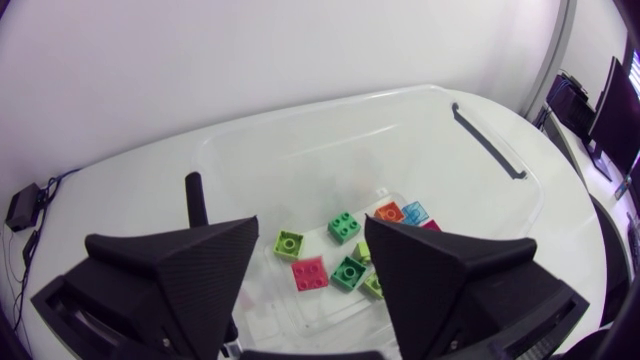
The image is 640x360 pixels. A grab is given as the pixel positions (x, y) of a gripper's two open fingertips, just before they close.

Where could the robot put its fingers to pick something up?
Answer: [[300, 304], [317, 251]]

